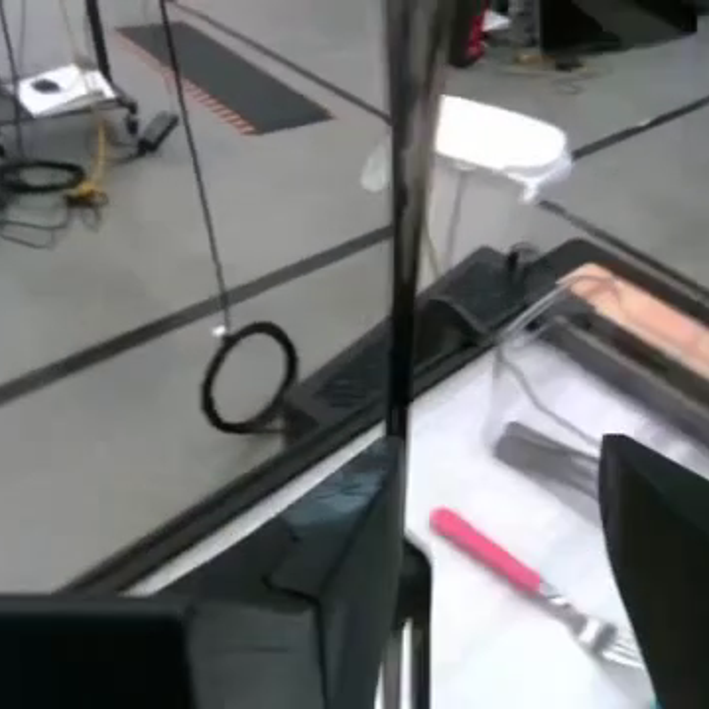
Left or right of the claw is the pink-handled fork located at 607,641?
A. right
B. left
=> A
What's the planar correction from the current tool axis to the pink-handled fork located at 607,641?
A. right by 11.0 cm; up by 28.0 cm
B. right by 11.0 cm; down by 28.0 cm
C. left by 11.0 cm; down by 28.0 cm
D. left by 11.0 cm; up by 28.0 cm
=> B
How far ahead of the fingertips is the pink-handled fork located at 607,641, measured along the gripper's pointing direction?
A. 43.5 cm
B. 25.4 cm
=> B
